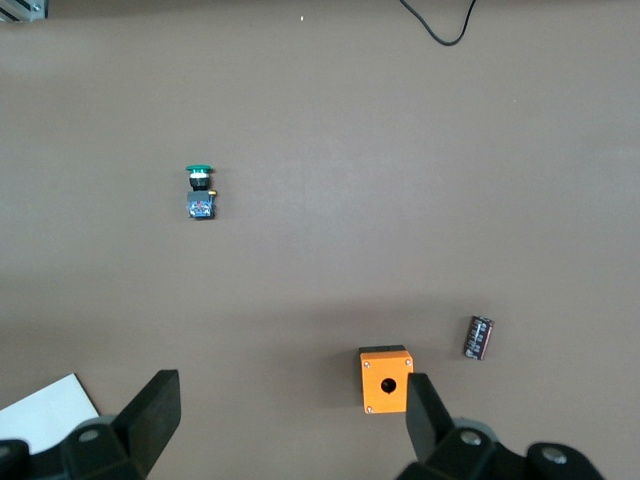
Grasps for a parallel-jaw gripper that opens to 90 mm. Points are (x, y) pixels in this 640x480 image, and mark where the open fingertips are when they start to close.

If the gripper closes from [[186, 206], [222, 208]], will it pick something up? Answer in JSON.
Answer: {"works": true}

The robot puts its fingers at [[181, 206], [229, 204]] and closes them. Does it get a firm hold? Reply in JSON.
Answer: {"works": true}

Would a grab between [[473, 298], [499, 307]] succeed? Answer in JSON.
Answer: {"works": false, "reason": "misses"}

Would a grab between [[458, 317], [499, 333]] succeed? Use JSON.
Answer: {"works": true}

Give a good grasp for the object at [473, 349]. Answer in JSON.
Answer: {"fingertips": [[454, 332], [498, 339]]}

